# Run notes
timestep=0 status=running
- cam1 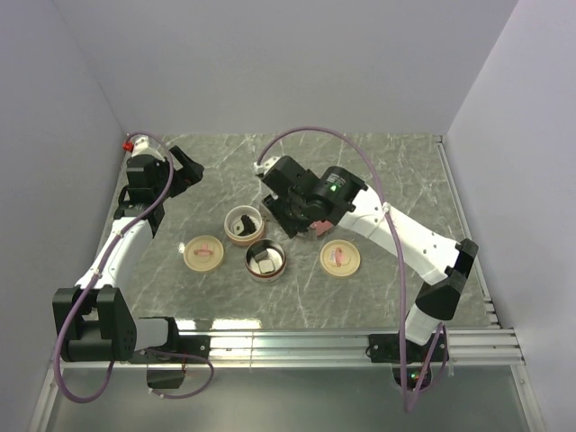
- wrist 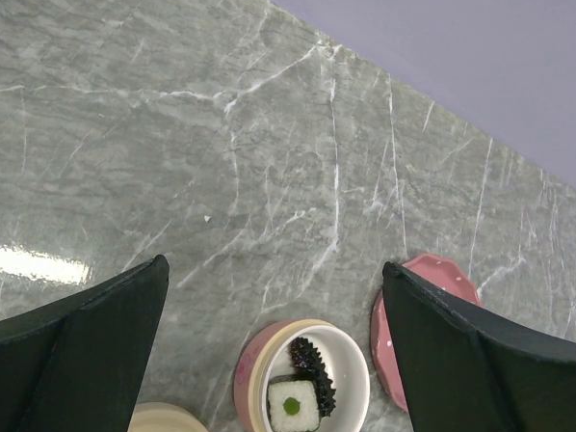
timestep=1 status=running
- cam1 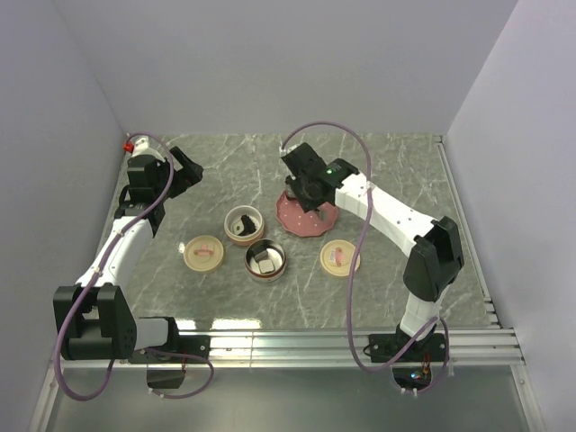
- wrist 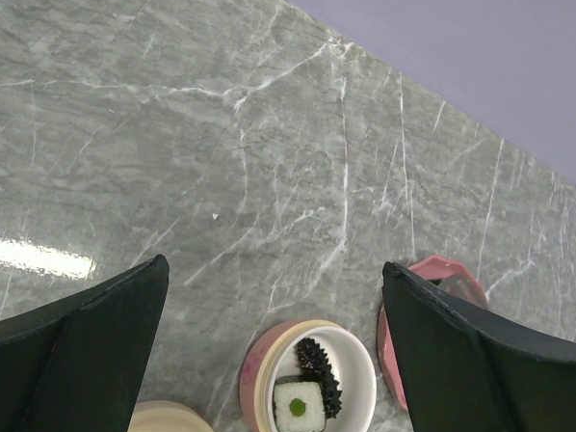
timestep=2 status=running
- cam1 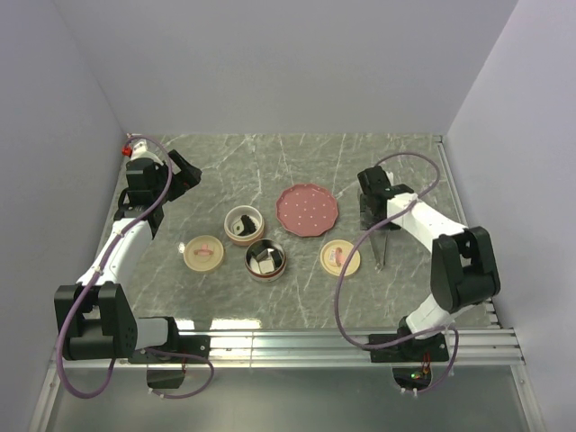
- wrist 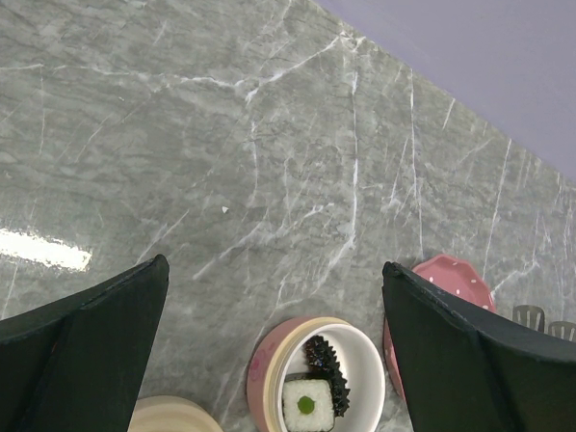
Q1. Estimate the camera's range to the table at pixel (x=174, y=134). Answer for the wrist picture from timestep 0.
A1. 347 millimetres.

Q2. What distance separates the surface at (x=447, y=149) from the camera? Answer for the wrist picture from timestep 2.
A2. 525 millimetres.

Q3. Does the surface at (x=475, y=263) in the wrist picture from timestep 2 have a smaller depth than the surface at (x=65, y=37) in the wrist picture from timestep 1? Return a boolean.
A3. False

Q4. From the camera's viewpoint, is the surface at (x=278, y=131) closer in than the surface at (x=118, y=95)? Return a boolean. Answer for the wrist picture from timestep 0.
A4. False

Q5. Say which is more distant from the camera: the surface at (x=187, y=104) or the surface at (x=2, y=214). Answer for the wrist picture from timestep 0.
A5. The surface at (x=187, y=104).

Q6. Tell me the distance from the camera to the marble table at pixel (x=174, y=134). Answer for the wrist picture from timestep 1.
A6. 339 millimetres.

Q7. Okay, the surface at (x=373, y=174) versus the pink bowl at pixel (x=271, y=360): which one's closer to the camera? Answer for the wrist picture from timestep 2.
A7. The pink bowl at pixel (x=271, y=360).

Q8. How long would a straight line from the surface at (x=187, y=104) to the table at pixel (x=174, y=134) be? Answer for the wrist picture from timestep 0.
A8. 34 millimetres.

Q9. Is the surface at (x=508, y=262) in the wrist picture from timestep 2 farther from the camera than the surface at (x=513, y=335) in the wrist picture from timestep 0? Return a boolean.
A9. True

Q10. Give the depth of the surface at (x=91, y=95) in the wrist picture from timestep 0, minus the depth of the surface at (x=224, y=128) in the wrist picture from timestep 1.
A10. -50 millimetres.

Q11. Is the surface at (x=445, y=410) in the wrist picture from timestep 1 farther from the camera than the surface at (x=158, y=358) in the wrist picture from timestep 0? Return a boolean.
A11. False

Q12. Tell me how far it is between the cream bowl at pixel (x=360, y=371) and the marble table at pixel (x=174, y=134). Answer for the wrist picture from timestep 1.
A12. 272 millimetres.

